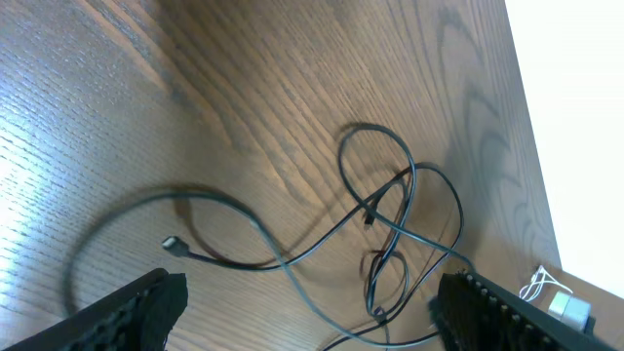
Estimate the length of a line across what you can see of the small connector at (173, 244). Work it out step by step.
Actual span ≈ 2.2 cm
Edge pixels: (165, 239), (187, 253)
Span in the image = √((187 − 165)² + (253 − 239)²) = 26 px
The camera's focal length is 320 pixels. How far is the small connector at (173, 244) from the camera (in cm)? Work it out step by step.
Depth = focal length × actual span ÷ span in the image = 320 × 2.2 ÷ 26 = 27.1 cm
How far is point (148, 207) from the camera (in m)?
0.239
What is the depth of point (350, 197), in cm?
35.3
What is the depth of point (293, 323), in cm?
37.3
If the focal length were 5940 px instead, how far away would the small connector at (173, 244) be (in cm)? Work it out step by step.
Depth = focal length × actual span ÷ span in the image = 5940 × 2.2 ÷ 26 = 502.6 cm
